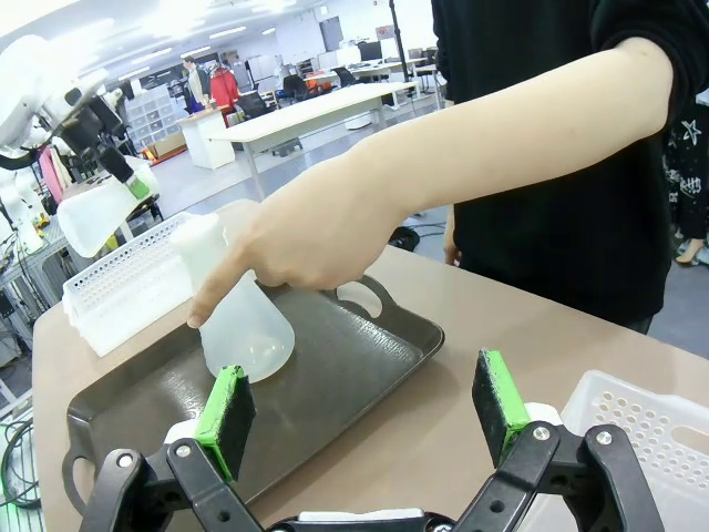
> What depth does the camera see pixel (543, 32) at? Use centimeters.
31.5 centimeters
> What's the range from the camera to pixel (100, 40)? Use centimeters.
410.4 centimeters
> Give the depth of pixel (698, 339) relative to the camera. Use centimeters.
121.3 centimeters
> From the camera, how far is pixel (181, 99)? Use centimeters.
536.7 centimeters
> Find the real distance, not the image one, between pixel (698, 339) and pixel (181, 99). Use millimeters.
6544 millimeters
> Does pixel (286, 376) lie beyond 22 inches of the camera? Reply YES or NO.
NO
